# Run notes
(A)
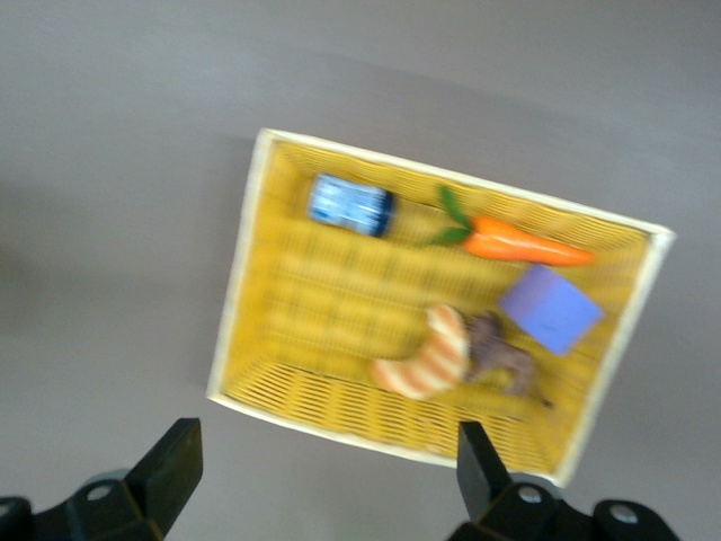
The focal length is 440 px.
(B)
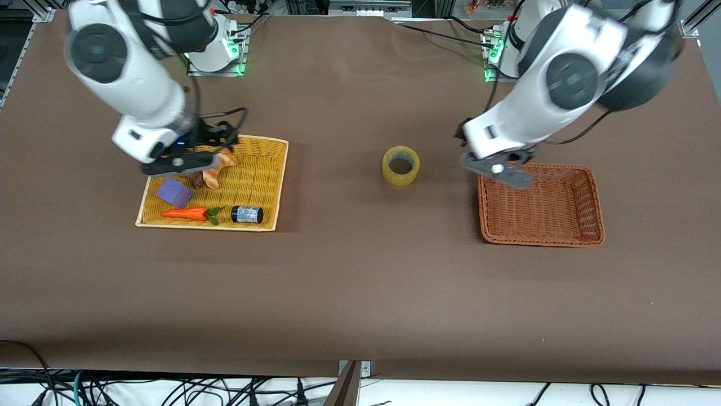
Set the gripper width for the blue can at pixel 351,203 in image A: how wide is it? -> Around 4.2 cm.
